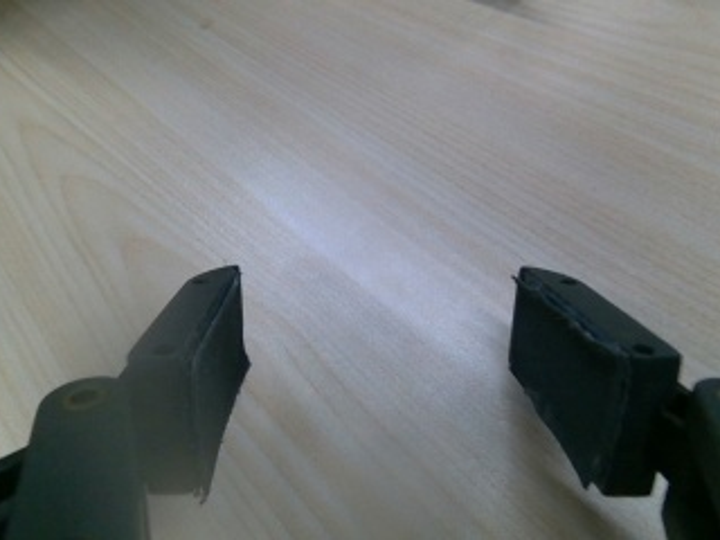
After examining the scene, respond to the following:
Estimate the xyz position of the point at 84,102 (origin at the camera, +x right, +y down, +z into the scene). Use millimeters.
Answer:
(-106, -65, 182)

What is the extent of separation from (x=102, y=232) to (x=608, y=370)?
0.477ft

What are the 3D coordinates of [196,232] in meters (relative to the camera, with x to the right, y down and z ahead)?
(-0.049, -0.011, 0.146)

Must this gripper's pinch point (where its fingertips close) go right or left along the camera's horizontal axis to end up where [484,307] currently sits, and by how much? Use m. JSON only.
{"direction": "right", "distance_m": 0.028}

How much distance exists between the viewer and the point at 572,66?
15.0cm

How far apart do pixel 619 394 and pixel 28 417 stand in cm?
14.0

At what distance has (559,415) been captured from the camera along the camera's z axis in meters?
0.083

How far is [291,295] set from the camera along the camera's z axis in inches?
5.17

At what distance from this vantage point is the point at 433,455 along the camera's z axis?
0.356ft

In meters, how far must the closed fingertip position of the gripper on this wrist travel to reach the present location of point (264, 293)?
0.035

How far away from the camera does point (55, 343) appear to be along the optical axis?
0.136 metres

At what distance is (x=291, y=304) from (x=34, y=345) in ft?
0.255

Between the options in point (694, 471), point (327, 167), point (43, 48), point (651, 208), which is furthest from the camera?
point (43, 48)

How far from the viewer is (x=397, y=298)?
126 millimetres

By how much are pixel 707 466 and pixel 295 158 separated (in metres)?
0.125

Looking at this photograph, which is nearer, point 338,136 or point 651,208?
point 651,208

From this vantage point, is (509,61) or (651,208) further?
(509,61)

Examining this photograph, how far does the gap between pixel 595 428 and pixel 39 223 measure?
0.170 meters

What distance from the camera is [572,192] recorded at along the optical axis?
132mm

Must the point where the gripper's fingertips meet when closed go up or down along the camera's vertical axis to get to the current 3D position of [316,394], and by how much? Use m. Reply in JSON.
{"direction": "down", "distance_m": 0.024}

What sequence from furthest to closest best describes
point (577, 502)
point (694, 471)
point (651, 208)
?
point (651, 208) → point (577, 502) → point (694, 471)

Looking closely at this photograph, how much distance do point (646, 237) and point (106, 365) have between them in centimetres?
14.4

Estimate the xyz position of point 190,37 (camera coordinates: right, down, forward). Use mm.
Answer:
(-67, -92, 188)

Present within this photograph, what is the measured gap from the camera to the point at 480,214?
13.3cm

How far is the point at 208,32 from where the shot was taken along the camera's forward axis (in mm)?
187

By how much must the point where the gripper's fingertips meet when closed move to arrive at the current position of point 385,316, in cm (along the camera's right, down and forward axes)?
(0.4, 0.5, 1.2)

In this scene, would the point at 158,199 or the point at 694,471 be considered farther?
the point at 158,199
